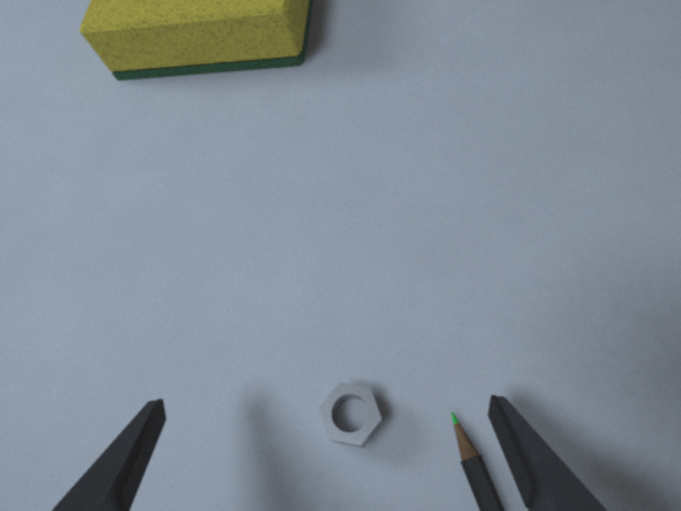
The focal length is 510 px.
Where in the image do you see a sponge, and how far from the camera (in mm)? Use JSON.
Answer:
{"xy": [196, 35], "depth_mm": 248}

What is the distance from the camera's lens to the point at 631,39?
0.23 m

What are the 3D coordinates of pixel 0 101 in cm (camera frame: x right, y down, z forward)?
(-19.6, -8.9, 29.2)

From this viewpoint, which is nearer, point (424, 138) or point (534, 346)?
point (534, 346)

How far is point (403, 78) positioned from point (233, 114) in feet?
0.28

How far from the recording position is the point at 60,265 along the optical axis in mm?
234

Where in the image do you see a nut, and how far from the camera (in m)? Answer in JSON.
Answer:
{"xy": [334, 406], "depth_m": 0.177}

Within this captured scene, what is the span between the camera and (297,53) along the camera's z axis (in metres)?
0.25

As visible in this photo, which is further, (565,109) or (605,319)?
(565,109)

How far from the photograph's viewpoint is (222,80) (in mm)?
268

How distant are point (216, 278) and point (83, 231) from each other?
7.6 cm

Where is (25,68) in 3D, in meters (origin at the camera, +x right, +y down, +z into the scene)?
(-0.188, -0.111, 0.302)

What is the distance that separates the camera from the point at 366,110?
0.794ft

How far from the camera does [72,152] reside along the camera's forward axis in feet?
0.87

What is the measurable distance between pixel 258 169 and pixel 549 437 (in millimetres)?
163

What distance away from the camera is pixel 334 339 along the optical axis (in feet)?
0.64

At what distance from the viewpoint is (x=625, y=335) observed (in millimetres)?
178

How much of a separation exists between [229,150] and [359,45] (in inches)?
3.44

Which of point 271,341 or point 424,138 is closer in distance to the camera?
point 271,341
